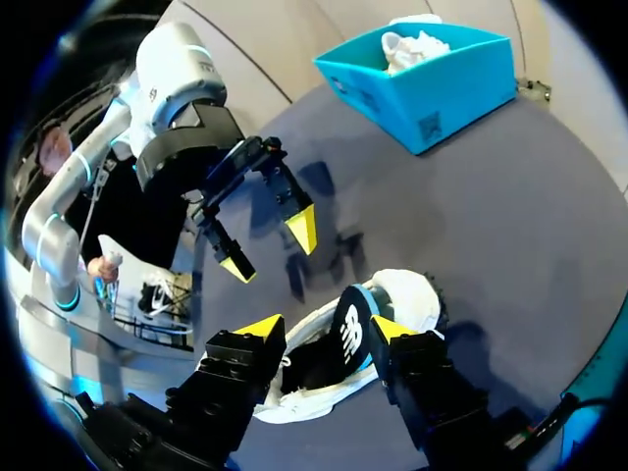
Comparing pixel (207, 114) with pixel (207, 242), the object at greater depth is pixel (207, 242).
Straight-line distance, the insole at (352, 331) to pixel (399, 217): 18cm.
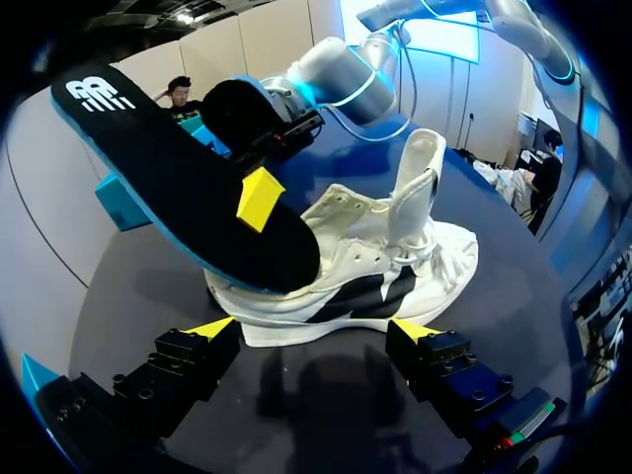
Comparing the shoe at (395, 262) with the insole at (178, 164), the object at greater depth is the shoe.
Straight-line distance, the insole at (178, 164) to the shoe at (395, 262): 16cm.
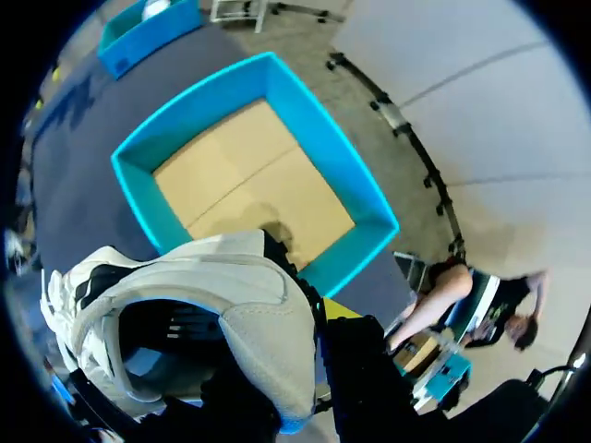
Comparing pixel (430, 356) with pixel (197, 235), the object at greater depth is pixel (430, 356).
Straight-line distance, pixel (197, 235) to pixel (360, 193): 31cm.
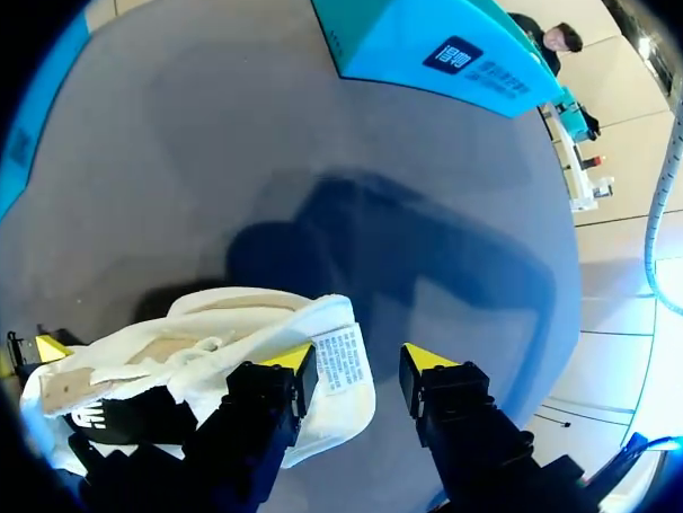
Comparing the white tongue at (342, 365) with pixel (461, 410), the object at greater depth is the white tongue at (342, 365).
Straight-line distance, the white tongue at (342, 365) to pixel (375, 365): 9cm.
